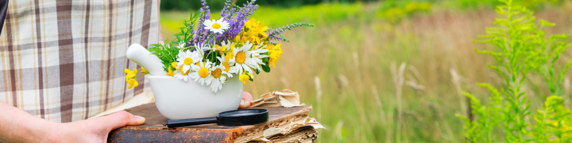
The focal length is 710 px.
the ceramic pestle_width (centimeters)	2.6
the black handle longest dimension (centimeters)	8.2
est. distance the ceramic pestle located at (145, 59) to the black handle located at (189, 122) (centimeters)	12.7
